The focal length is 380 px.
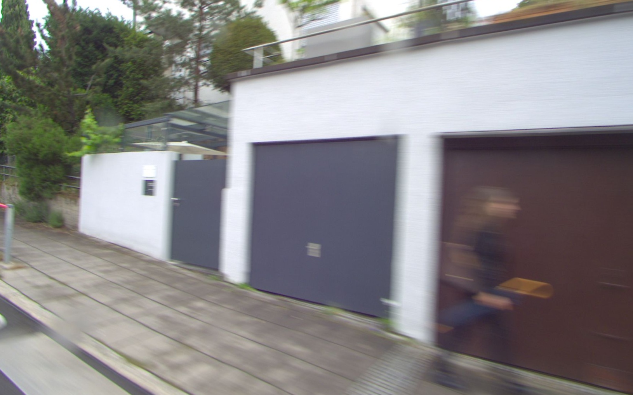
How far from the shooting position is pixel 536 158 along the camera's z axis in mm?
3838

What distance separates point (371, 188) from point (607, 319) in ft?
8.12

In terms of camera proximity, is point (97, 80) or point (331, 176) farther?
point (97, 80)

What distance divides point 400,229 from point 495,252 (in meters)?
1.31

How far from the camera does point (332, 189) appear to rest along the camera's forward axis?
4841 mm

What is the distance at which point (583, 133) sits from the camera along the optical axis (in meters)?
3.41

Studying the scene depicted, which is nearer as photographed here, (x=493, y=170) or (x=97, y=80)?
(x=493, y=170)

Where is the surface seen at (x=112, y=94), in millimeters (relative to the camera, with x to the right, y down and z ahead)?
(-6454, -3111, 11793)

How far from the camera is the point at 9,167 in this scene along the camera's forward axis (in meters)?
10.2

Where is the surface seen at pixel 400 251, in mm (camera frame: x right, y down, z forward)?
(934, 578, 4327)

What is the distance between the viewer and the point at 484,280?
9.85 ft

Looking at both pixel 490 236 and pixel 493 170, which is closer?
pixel 490 236

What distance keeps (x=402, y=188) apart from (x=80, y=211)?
7.13 meters

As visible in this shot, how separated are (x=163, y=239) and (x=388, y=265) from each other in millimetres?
4022

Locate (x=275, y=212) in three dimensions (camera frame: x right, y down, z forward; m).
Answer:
(-0.57, 0.20, 5.30)

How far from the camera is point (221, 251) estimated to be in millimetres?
5862

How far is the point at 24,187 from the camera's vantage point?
27.9 ft

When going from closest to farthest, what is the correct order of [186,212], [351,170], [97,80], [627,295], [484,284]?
1. [484,284]
2. [627,295]
3. [351,170]
4. [186,212]
5. [97,80]

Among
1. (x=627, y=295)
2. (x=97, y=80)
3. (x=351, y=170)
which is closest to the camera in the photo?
(x=627, y=295)

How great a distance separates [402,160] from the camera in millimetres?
4366

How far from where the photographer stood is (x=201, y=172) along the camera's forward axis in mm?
6152

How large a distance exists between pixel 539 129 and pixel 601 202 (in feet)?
2.71

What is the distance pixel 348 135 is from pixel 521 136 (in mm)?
1821
